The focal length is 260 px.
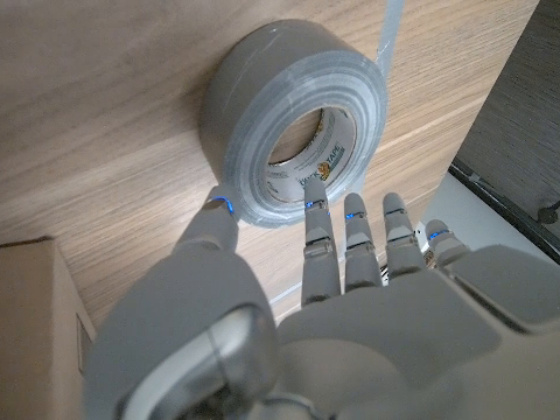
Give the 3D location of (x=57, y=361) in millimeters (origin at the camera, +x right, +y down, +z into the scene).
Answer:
(-126, 80, 153)

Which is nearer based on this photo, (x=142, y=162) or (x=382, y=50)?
(x=142, y=162)

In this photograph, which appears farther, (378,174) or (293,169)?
(378,174)

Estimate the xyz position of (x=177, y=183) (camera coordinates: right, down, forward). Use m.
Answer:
(-0.081, -0.019, 0.214)

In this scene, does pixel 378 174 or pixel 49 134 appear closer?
pixel 49 134

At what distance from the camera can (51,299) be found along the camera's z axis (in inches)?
6.85

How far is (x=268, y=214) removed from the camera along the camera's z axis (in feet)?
0.689

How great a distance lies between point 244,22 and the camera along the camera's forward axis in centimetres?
16.8

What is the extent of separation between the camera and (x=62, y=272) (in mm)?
193

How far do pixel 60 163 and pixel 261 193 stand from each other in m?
0.122

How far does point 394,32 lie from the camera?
233 millimetres

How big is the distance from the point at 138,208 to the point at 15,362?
0.105 m

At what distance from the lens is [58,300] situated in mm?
178

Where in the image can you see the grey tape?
[295, 121]

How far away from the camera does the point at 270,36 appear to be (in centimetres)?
16.5

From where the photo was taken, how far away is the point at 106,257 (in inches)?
8.73

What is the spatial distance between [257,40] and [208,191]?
0.385 feet

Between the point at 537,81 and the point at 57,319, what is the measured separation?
6.001ft
